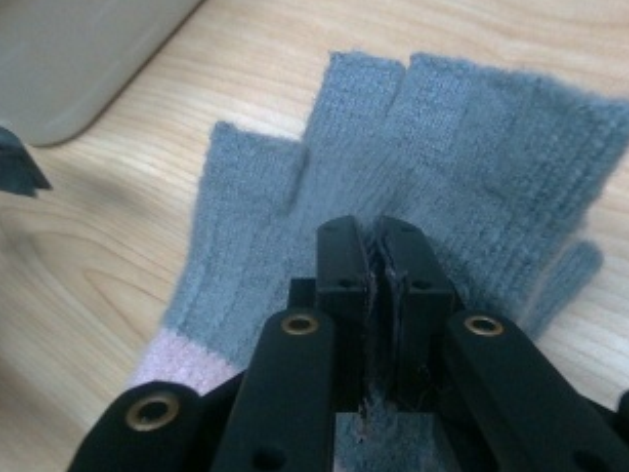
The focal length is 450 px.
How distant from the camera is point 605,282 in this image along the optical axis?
15.4 cm

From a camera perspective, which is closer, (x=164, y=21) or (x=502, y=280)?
(x=502, y=280)

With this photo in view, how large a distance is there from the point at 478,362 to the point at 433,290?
0.047ft

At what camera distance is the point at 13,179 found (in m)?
0.143

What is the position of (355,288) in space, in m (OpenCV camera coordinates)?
(0.007, 0.009, 0.075)

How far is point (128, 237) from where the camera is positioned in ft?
0.654

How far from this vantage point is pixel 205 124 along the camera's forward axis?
0.221m

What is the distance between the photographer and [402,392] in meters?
0.077

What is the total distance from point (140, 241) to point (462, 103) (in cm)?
14.7

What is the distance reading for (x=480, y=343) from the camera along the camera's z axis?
0.066 metres

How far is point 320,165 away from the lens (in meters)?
0.114

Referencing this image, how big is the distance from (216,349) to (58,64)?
16.7 centimetres

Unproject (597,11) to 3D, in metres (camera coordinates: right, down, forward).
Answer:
(0.134, -0.106, 0.207)

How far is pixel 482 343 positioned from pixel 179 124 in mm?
197

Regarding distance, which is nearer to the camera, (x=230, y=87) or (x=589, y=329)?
(x=589, y=329)

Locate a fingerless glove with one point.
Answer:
(462, 152)

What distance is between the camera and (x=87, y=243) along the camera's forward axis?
7.98 inches

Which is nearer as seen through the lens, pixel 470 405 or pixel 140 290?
pixel 470 405
